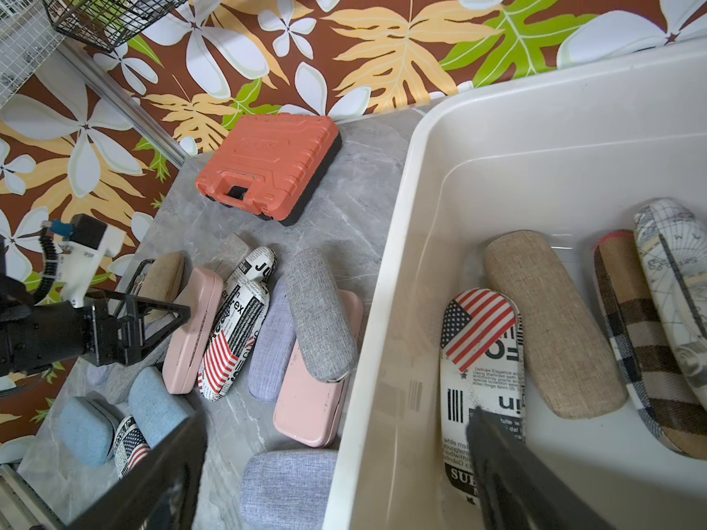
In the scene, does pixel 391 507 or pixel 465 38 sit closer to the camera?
pixel 391 507

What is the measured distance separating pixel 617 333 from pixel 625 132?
137 mm

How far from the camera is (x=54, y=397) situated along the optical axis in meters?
0.578

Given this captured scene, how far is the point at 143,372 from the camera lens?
1.413 feet

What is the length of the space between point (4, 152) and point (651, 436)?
965mm

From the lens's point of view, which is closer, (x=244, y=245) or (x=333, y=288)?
(x=333, y=288)

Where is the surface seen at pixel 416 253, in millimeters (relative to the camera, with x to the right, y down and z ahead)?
(43, -7, 214)

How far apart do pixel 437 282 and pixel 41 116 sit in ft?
2.673

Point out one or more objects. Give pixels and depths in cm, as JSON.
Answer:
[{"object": "flag case", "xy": [479, 348], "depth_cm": 26.6}, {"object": "storage box", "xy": [424, 151], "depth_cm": 22.3}]

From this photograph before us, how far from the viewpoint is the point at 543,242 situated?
11.94 inches

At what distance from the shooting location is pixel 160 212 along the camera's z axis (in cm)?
69.6

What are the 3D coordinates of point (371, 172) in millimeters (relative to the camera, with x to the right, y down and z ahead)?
(27, -140, 487)

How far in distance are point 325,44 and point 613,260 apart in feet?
1.586

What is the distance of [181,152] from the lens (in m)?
0.796

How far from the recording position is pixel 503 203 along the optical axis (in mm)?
299

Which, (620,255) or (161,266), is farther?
(161,266)

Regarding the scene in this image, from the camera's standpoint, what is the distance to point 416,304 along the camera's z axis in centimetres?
21.9

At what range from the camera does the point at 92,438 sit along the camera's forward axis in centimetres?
41.3
